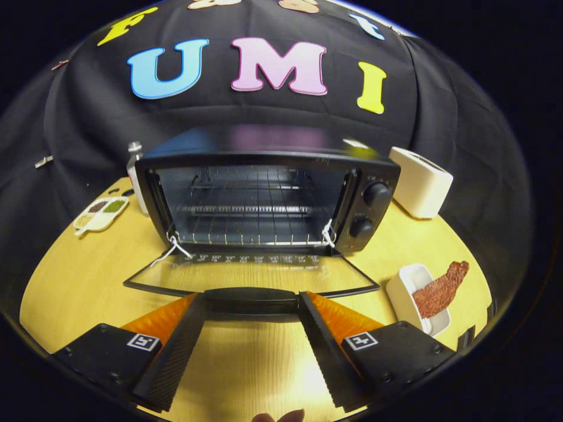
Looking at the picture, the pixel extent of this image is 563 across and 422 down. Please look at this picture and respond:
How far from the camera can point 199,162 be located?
17.5 centimetres

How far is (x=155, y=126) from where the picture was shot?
546 mm

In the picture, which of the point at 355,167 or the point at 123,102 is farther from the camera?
the point at 123,102

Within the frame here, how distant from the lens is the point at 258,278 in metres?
0.258

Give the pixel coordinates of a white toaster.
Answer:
(422,181)

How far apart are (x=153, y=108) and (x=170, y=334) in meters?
0.788

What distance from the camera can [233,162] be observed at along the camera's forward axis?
0.590ft

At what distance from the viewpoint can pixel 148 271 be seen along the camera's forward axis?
243 millimetres

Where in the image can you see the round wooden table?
[77,281]

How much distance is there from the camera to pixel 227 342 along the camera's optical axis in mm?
170

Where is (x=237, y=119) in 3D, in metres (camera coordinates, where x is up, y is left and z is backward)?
(0.379, 0.144, -0.607)

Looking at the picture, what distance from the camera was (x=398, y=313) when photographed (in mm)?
199

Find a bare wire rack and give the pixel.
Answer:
[247,237]

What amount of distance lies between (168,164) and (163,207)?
74mm

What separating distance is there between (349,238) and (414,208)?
0.309 m

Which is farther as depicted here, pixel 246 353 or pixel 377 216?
pixel 377 216

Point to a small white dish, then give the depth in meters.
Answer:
(404, 291), 0.198 meters

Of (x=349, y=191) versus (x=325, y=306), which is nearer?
(x=325, y=306)

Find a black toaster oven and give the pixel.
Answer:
(257, 176)

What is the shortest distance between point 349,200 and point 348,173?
39 mm

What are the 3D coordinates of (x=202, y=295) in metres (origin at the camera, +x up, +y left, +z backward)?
(-0.074, 0.058, -0.124)

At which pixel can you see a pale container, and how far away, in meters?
[143, 196], 0.189 meters

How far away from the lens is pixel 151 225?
1.087 feet
